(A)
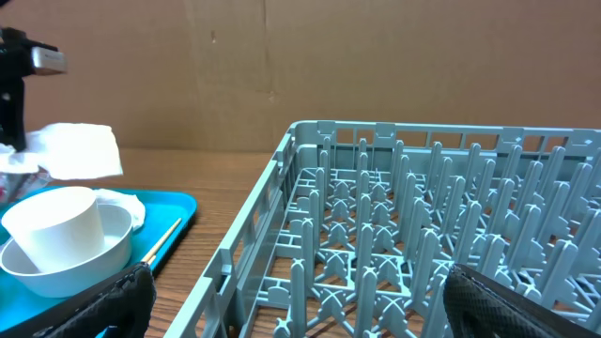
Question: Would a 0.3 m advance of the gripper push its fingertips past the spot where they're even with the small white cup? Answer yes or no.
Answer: yes

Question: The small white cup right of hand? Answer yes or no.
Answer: no

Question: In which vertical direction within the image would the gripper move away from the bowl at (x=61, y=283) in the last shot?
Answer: up

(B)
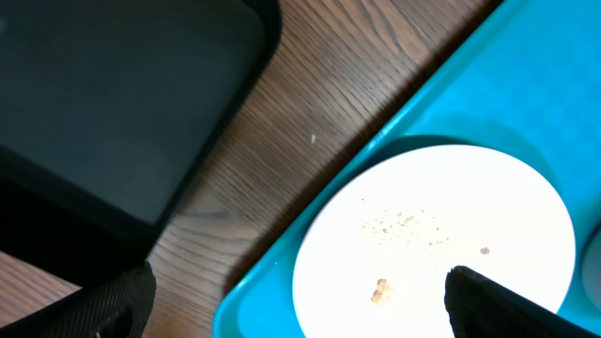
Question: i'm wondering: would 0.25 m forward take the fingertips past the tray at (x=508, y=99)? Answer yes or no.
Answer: yes

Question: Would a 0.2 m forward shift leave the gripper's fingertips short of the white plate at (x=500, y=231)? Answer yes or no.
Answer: no

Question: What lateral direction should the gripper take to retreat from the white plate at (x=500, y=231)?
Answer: left

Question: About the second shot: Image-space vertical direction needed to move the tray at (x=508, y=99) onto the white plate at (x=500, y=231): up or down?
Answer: down

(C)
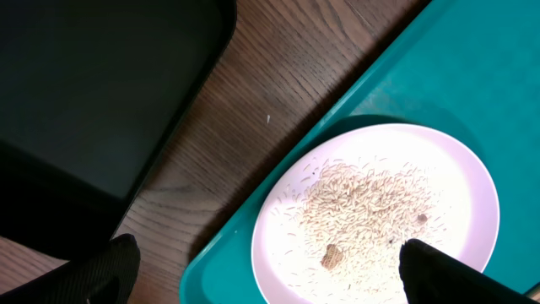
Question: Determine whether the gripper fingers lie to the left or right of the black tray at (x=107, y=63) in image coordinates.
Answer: right

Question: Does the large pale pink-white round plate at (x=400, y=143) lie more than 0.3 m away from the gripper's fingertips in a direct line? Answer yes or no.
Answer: no

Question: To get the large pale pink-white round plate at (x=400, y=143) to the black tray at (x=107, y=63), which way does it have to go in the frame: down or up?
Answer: up

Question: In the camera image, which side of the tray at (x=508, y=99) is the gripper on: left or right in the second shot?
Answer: left

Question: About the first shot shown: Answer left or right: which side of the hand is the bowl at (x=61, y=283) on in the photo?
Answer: left

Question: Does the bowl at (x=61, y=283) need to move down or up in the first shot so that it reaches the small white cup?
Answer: up

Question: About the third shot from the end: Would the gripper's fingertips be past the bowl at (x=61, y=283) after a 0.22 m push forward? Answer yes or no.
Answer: yes

